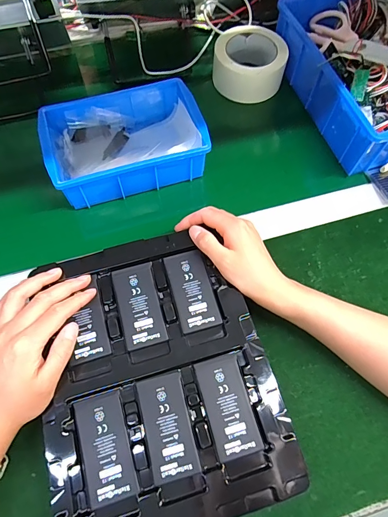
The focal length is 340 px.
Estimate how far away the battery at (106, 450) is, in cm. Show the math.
Endpoints: (93, 396), (116, 502)
Real size: about 9.9 cm
Size in pixels = sqrt((116 - 93)^2 + (502 - 396)^2) = 108 px
Distance = focal length * real size / size in pixels = 340 * 9.9 / 108 = 31.2 cm
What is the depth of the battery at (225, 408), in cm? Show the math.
Endpoints: (212, 358), (242, 456)
Real size: about 9.7 cm
Size in pixels = sqrt((242 - 212)^2 + (456 - 358)^2) = 102 px
Distance = focal length * real size / size in pixels = 340 * 9.7 / 102 = 32.3 cm
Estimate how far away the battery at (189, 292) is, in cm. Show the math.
Endpoints: (182, 253), (203, 329)
Real size: about 8.6 cm
Size in pixels = sqrt((203 - 182)^2 + (329 - 253)^2) = 79 px
Distance = focal length * real size / size in pixels = 340 * 8.6 / 79 = 37.0 cm
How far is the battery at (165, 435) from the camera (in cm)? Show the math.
Endpoints: (156, 376), (178, 479)
Real size: about 9.7 cm
Size in pixels = sqrt((178 - 156)^2 + (479 - 376)^2) = 105 px
Distance = focal length * real size / size in pixels = 340 * 9.7 / 105 = 31.4 cm
